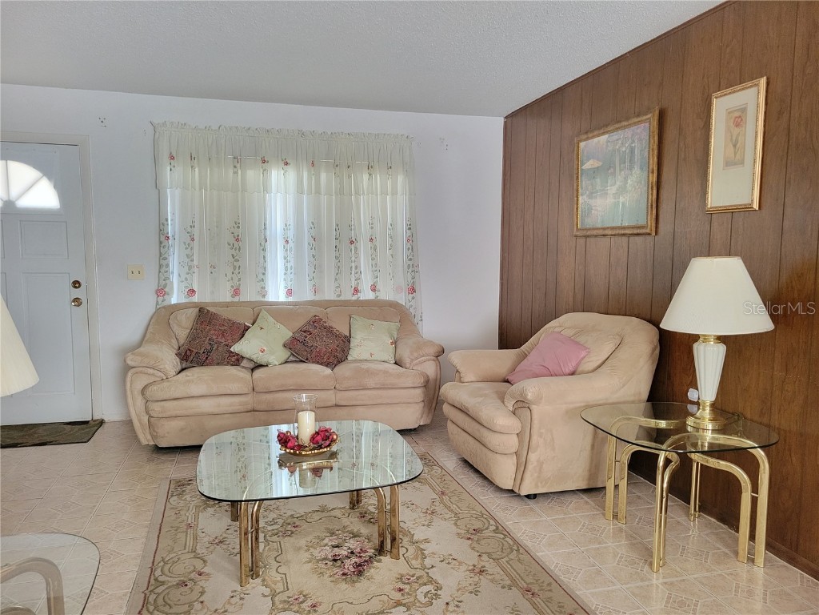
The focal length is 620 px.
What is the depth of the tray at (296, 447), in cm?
277.6
